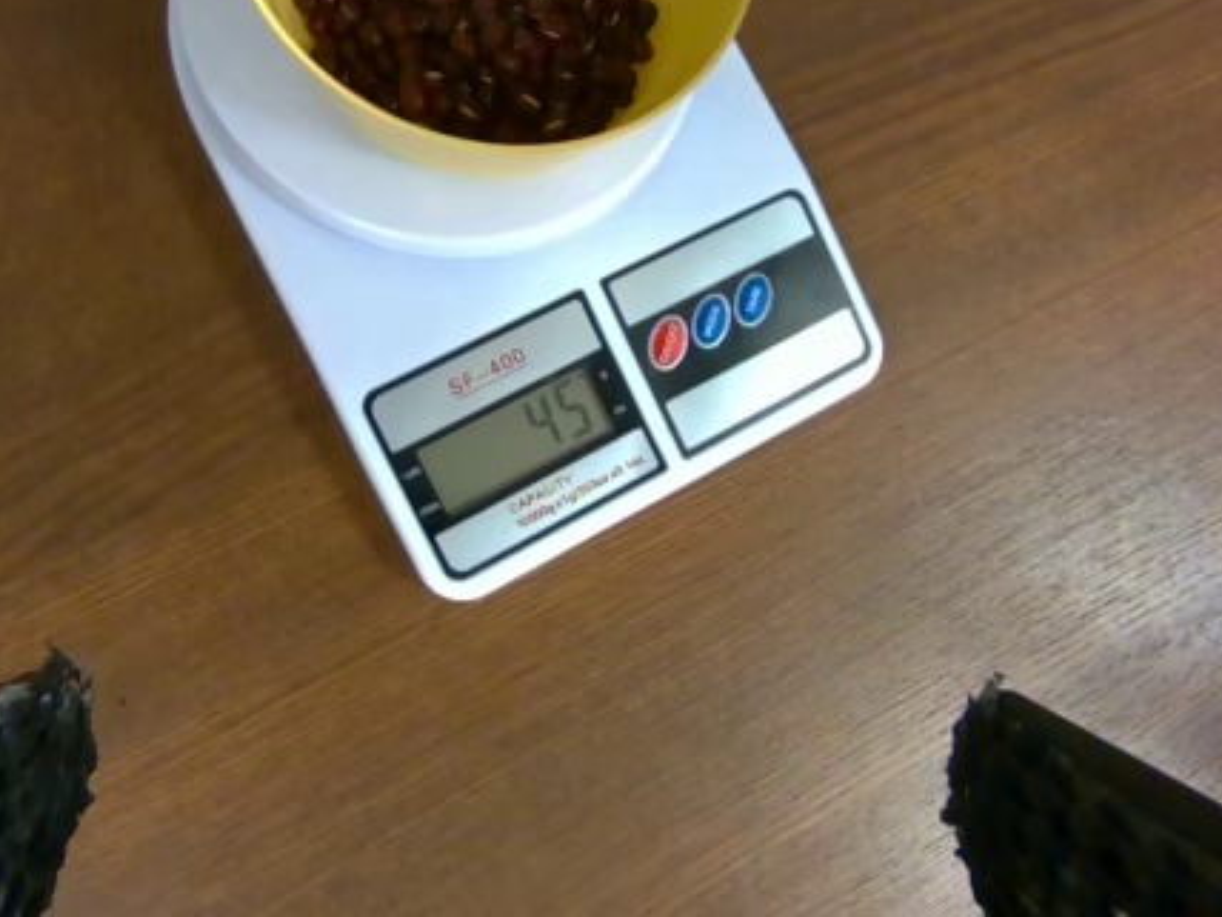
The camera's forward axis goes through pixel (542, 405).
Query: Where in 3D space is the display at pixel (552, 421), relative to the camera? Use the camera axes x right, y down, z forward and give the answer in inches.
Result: [0.2, 0.2, 10.0]
